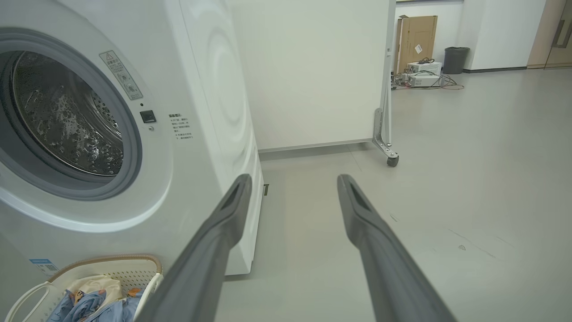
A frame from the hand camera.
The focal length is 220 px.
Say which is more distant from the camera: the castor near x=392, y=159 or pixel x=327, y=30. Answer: The castor near x=392, y=159, I'd say.
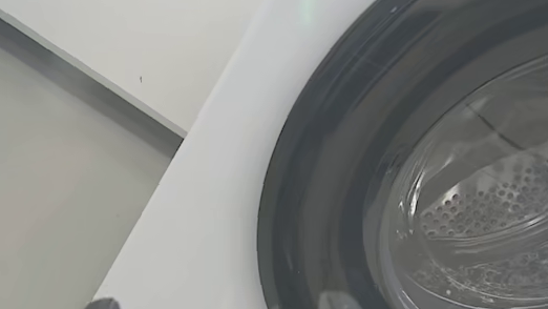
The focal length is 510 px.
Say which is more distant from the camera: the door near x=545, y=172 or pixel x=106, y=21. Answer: Pixel x=106, y=21, I'd say.
